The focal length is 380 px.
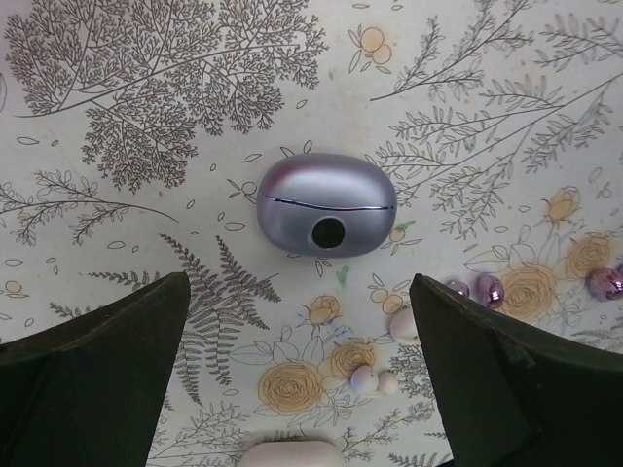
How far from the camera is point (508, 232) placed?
0.674 ft

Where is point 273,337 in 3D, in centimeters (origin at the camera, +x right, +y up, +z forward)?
(-1.7, -5.7, 21.7)

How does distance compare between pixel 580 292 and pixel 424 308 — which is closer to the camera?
pixel 424 308

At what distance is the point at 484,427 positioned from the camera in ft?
0.298

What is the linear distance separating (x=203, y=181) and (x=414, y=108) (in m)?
0.105

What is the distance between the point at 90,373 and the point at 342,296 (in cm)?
14.6

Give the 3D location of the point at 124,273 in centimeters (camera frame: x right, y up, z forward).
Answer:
(-9.3, -1.9, 19.6)

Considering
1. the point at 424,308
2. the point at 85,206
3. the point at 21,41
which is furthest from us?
the point at 85,206

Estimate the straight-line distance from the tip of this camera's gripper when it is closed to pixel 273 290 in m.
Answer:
0.060

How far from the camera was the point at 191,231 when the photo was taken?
0.625ft

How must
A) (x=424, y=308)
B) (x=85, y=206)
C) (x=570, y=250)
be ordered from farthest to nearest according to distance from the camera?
(x=570, y=250) > (x=85, y=206) > (x=424, y=308)

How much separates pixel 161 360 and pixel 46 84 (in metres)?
0.130

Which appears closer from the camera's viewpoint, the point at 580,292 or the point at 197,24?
the point at 197,24

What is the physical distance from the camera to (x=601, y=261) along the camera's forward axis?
0.217 meters

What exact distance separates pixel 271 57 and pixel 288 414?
8.00 inches

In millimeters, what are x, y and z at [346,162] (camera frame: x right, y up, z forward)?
(18, 32, 163)

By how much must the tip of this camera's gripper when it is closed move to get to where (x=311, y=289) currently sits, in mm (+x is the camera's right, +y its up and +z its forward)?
(6, -10, 59)

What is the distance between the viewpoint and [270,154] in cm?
18.0

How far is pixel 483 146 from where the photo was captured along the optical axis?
0.614 feet

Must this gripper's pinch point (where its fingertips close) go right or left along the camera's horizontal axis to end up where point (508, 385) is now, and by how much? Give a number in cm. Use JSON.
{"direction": "right", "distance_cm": 4.5}

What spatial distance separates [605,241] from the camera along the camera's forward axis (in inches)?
8.38

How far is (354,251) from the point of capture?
0.571 ft

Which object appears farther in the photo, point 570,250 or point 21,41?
point 570,250

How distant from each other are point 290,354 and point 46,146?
0.534 ft

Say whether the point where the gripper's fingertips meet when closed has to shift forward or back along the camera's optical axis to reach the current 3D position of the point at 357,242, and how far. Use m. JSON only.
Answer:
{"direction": "forward", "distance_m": 0.021}

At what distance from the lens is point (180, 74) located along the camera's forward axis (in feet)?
0.541

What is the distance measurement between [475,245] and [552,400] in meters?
0.151
